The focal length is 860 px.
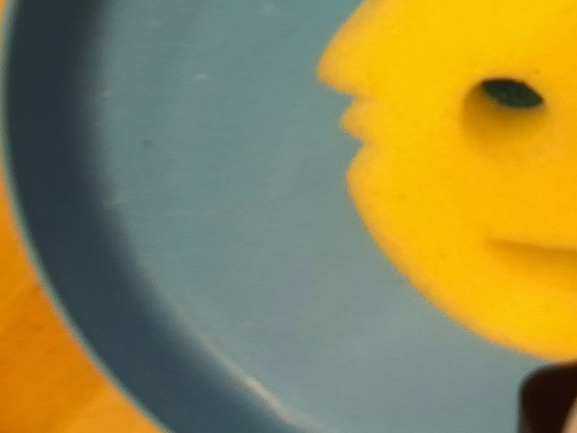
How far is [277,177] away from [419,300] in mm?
53

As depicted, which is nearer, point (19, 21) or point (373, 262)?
point (19, 21)

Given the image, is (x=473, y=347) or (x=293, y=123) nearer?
(x=293, y=123)

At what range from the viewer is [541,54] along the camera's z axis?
5.63 inches

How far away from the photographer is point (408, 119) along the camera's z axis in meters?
0.16

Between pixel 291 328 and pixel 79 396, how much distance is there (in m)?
0.08

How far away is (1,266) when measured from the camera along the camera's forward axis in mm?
271

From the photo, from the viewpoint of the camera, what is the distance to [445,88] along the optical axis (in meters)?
0.15

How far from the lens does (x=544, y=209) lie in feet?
0.52

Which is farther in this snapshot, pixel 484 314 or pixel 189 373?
pixel 189 373

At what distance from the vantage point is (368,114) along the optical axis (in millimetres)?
160

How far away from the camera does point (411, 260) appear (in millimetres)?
174

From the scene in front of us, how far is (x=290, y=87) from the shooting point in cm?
20.8

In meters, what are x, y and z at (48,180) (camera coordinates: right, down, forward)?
(-0.056, -0.009, 0.223)

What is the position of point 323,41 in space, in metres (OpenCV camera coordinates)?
(0.008, -0.040, 0.198)

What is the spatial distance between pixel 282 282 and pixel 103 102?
68mm

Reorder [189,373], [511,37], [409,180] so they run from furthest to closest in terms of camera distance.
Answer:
[189,373]
[409,180]
[511,37]

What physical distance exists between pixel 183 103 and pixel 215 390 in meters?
0.09

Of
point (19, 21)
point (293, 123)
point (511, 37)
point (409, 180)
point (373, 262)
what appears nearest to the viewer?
point (511, 37)

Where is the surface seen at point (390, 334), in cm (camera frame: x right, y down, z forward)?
(3.0, 3.4, 24.9)

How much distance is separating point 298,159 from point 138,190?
44 millimetres

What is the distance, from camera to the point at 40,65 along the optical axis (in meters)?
0.20
